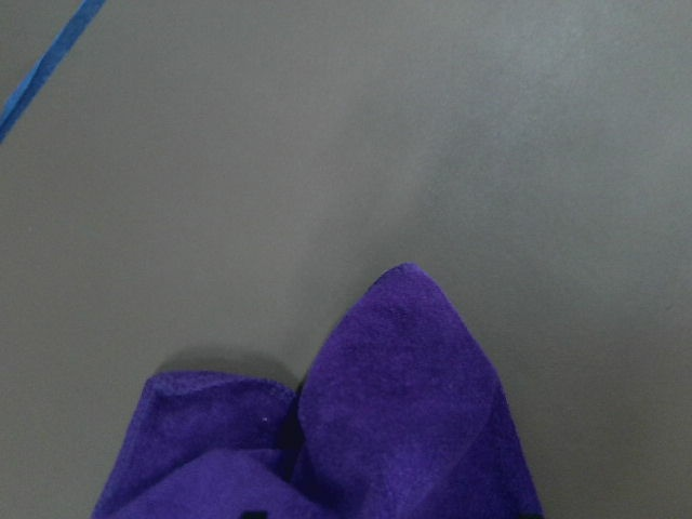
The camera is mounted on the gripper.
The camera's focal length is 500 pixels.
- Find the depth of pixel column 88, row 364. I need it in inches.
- 8.8 in.
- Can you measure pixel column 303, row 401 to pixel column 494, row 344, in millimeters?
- 87 mm.
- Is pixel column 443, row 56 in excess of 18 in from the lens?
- No.
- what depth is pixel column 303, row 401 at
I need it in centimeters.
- 20.6 cm.
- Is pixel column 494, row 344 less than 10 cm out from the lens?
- No.
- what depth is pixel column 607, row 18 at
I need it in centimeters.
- 24.3 cm.
